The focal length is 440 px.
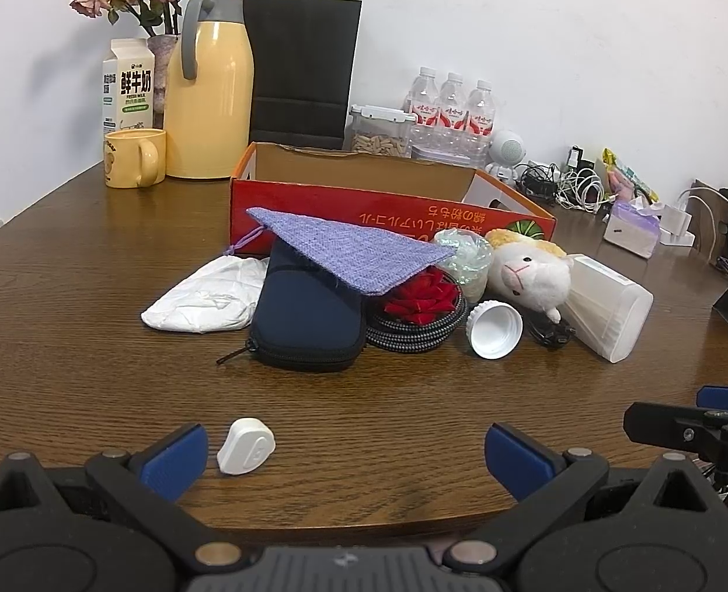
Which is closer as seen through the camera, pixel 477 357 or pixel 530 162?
pixel 477 357

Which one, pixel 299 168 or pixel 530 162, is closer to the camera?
pixel 299 168

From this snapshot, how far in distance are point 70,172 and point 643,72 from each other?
4.652ft

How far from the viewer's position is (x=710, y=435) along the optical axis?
0.407 ft

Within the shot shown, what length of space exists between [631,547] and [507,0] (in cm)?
102.5

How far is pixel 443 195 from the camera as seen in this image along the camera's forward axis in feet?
2.077

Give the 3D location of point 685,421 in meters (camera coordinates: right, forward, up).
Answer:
(0.136, 0.141, -0.050)

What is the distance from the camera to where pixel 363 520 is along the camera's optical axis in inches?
6.95

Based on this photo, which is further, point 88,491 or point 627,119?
point 627,119

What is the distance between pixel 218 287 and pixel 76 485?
0.786ft

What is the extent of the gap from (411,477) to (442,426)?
4.4 cm

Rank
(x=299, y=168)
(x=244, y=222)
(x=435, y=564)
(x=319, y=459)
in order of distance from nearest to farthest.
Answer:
(x=435, y=564)
(x=319, y=459)
(x=244, y=222)
(x=299, y=168)

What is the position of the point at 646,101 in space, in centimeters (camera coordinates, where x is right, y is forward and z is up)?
(75.5, 90.1, 52.6)

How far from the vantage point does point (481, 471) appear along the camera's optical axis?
0.212 metres

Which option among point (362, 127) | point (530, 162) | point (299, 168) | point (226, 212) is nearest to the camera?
point (226, 212)

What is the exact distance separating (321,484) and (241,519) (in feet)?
0.139

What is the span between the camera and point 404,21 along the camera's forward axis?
0.766m

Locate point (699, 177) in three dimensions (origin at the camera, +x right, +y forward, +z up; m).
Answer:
(1.039, 1.020, 0.380)

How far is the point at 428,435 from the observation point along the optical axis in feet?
0.757

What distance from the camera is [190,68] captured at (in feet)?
1.704

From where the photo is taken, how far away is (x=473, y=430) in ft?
0.783

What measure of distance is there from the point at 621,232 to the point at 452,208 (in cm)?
46.1

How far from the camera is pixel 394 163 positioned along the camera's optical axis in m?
0.600
